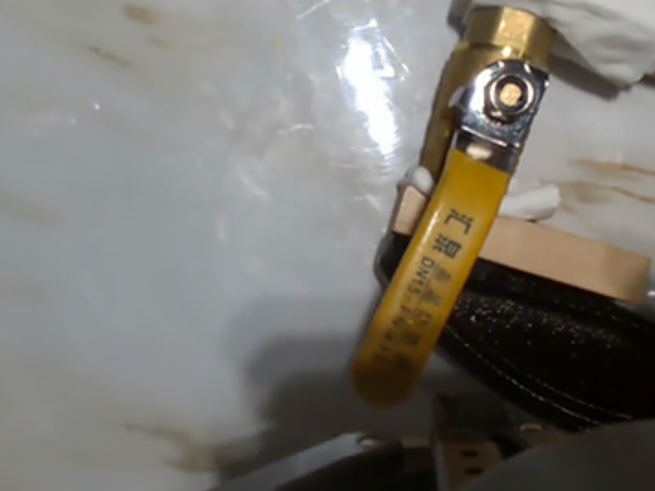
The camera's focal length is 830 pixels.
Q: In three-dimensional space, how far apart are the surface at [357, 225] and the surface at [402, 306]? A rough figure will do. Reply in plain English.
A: About 3 inches.
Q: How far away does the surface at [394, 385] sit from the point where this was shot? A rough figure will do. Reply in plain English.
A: Somewhere near 8 inches.
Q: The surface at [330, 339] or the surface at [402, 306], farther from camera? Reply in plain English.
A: The surface at [330, 339] is deeper.
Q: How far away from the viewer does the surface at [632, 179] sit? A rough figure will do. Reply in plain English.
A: Around 11 inches.
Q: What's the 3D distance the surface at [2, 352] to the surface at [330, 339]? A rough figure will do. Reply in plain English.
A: About 4 inches, straight-line.
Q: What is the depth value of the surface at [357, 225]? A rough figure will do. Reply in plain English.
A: 11 inches, roughly.
